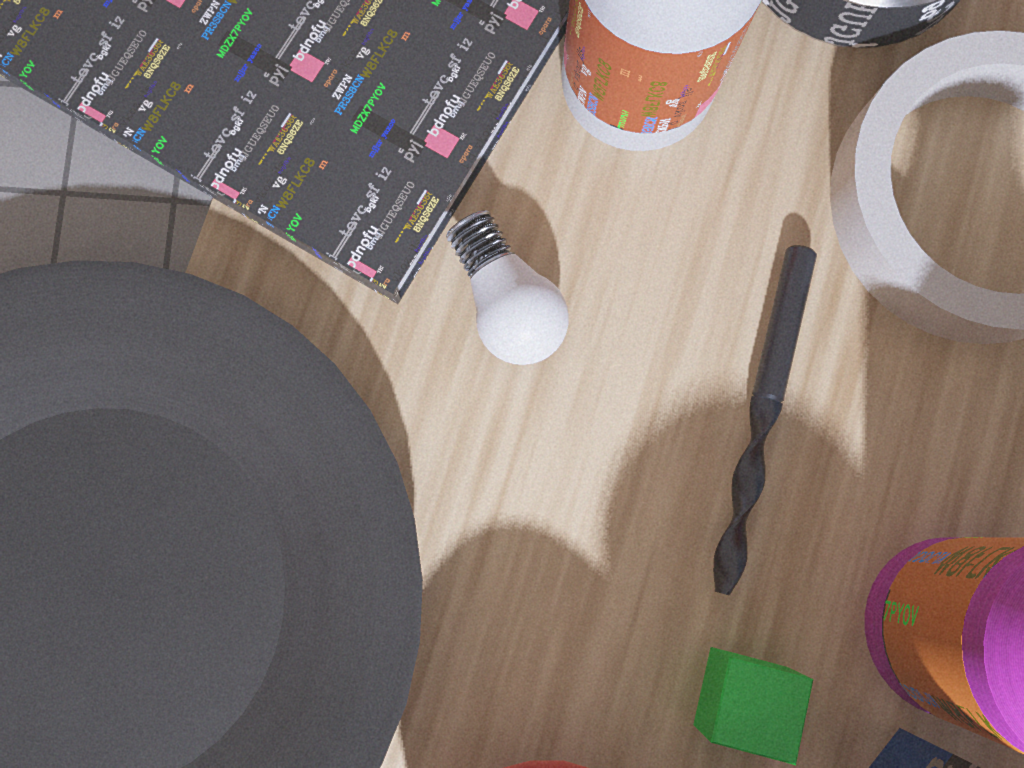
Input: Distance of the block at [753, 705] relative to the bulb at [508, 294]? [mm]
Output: 140 mm
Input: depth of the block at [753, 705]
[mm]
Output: 284 mm
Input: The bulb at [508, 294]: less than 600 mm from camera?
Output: yes
